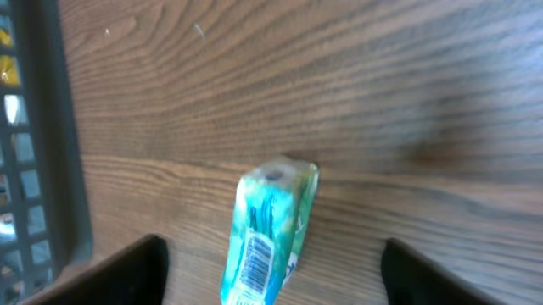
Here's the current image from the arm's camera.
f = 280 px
> Need the closer of point column 464, row 139 and point column 114, row 288 to the camera.
point column 114, row 288
> distance from camera to point column 172, row 80? Use mm. Digits only.
214
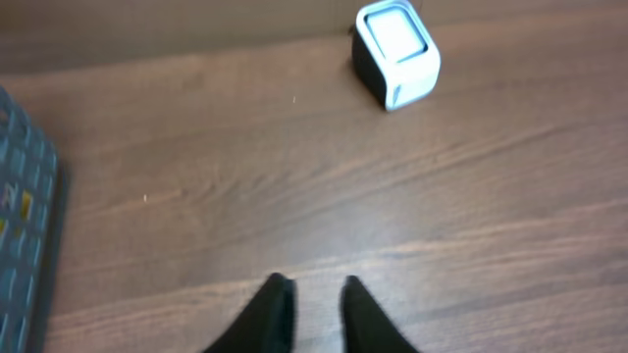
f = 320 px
> Need the closer of point column 40, row 88 and point column 261, row 314 to the camera.
point column 261, row 314
> distance from camera to point column 565, row 181? Use mm. Digits only.
401
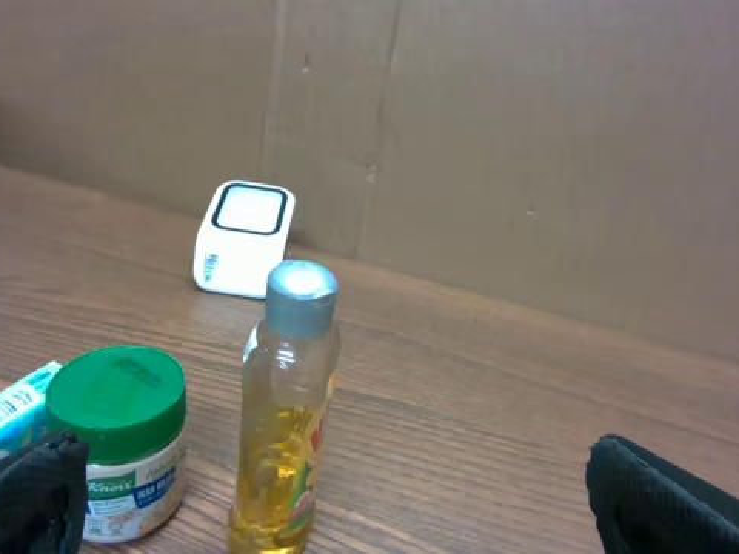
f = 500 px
> Need the closer of point column 28, row 31 and point column 585, row 439 to the camera.
point column 585, row 439
> distance from camera to point column 260, row 57? Use mm. Digits only.
600
